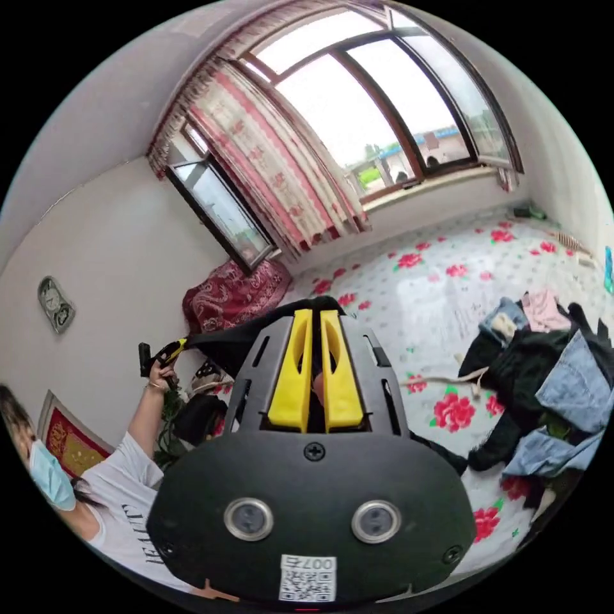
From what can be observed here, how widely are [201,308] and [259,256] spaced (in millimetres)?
1052

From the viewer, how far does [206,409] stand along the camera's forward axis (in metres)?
1.098

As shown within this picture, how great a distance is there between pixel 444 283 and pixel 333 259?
4.649 feet

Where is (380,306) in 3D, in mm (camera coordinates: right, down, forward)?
(539, -47, 1215)

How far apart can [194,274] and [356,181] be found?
2.340 m

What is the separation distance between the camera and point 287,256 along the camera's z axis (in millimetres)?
2307

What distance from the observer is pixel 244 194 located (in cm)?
181.6

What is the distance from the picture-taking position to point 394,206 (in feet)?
4.879

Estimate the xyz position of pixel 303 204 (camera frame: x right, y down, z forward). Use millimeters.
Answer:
(-15, -1182, 1769)

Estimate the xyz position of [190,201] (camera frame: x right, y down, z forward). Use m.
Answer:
(-1.292, -1.261, 1.555)

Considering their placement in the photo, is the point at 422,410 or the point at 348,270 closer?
the point at 422,410

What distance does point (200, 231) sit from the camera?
7.293ft

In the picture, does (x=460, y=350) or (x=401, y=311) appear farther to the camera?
(x=401, y=311)

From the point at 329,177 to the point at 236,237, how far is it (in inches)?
53.84

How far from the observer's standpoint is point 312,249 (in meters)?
2.161

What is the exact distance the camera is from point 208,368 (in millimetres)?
1766

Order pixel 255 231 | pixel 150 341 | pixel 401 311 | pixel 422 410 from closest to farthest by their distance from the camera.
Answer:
pixel 422 410 → pixel 401 311 → pixel 150 341 → pixel 255 231

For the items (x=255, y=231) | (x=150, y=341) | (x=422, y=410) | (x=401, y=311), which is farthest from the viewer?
(x=255, y=231)

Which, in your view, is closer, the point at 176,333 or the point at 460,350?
the point at 460,350

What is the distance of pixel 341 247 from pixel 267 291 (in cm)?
108.0

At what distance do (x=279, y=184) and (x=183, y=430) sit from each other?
8.023 feet

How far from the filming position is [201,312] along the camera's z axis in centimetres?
178.2

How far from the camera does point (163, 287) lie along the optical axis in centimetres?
175.8
